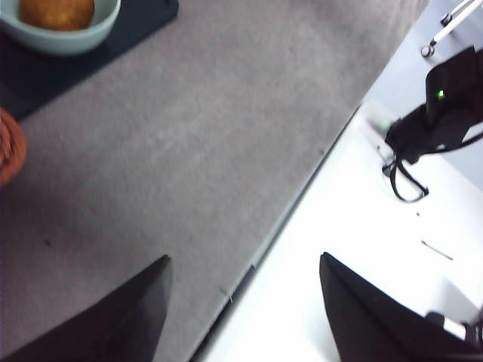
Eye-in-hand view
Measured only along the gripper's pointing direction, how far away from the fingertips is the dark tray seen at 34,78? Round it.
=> approx. 0.24 m
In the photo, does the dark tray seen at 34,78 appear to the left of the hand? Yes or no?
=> yes
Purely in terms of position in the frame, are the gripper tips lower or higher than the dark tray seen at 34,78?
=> lower
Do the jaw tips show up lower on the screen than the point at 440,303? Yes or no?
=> no
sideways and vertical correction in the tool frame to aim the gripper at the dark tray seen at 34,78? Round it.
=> left: 0.20 m and up: 0.05 m
